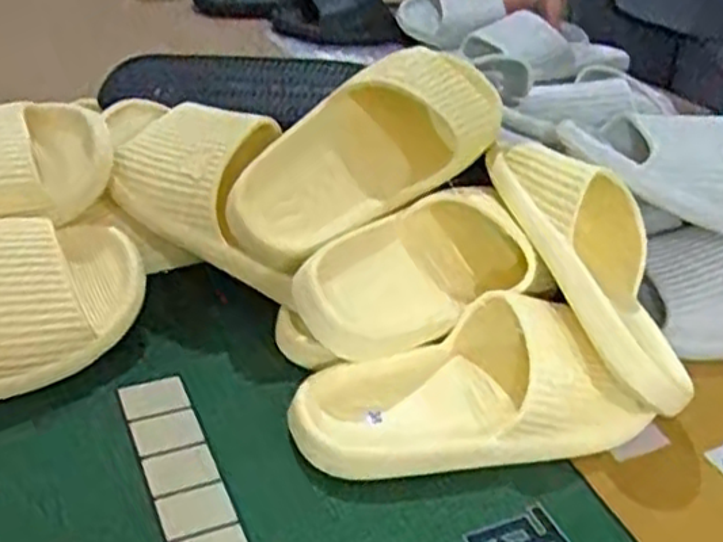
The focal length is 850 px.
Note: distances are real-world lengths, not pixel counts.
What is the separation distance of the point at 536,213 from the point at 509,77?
53.4cm

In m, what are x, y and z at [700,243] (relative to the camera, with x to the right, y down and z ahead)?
(0.258, -0.021, 0.644)

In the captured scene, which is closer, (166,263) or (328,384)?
(328,384)

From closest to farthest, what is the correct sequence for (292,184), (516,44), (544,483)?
(544,483) → (292,184) → (516,44)

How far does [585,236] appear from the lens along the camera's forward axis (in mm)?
570

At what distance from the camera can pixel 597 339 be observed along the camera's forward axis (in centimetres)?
54.2

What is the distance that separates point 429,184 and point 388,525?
0.815 feet

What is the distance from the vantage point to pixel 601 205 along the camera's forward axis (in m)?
0.571

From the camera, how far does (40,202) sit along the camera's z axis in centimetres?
57.1

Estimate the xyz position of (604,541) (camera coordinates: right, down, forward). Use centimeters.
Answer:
(13.7, 15.3, 47.8)

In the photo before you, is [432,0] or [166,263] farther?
[432,0]

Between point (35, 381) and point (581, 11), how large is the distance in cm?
104.5

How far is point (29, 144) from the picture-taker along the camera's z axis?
2.158 feet

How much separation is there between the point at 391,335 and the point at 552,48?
2.318 feet

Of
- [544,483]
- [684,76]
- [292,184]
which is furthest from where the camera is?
[684,76]

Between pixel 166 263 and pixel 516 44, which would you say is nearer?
pixel 166 263

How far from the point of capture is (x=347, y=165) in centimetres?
60.2

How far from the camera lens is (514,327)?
0.552 meters

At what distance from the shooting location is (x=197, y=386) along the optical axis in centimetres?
56.1

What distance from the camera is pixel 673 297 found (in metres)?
0.618

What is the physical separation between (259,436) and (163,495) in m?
0.080

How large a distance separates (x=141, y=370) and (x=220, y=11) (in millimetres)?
861

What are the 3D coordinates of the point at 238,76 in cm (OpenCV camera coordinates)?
(-10.6, -16.7, 73.1)
